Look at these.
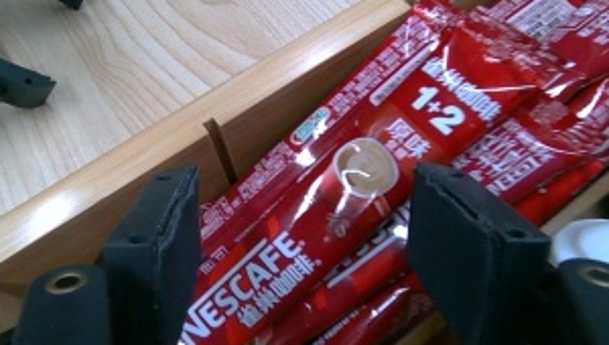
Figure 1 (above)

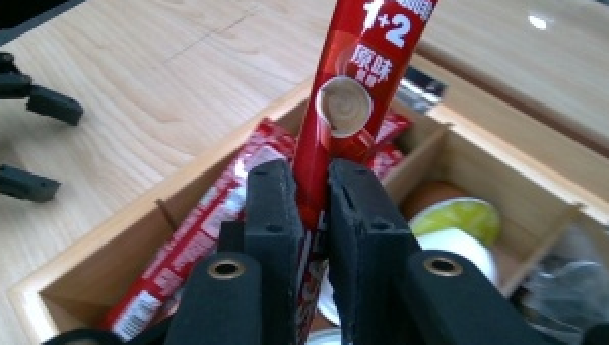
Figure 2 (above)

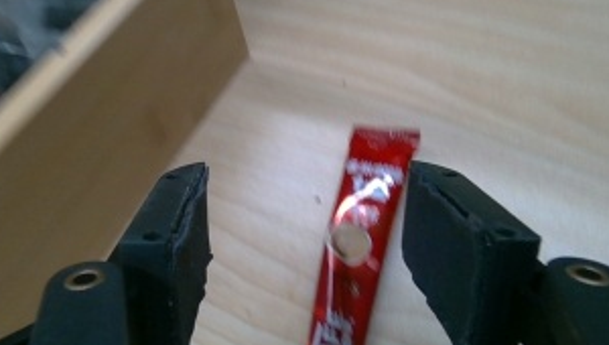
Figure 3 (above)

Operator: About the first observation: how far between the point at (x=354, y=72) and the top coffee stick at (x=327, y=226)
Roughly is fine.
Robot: 4 cm
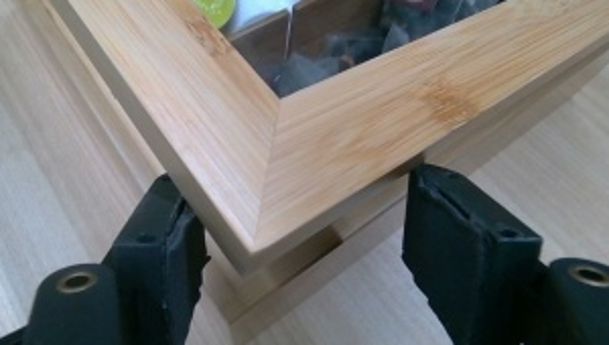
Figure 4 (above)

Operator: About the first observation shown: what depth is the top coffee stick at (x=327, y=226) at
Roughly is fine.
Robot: 11 cm
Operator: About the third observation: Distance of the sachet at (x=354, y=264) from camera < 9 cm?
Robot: no
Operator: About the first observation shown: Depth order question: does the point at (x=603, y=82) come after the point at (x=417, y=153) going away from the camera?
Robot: yes
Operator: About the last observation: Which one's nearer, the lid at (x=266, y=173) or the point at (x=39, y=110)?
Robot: the lid at (x=266, y=173)
